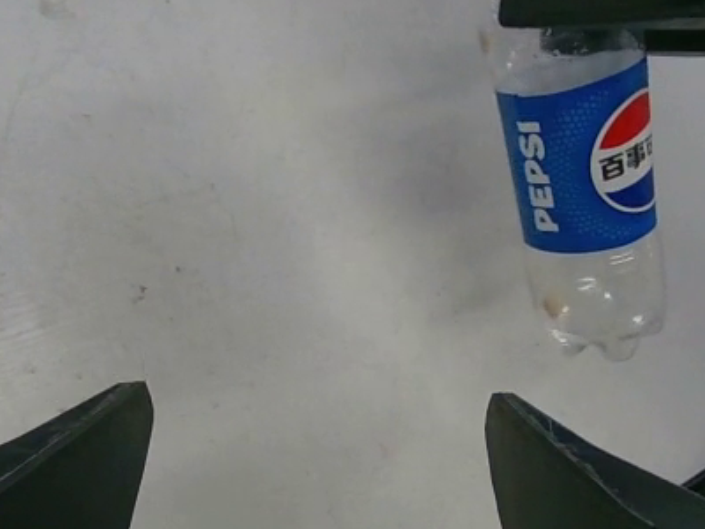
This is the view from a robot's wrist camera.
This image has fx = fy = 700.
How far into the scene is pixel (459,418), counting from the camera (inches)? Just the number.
18.1
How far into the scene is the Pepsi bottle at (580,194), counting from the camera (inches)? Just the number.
12.1
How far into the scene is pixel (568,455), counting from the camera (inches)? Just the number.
4.0
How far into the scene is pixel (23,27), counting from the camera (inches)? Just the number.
15.7
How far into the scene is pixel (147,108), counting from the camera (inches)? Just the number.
16.5
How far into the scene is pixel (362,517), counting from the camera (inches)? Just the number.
16.2
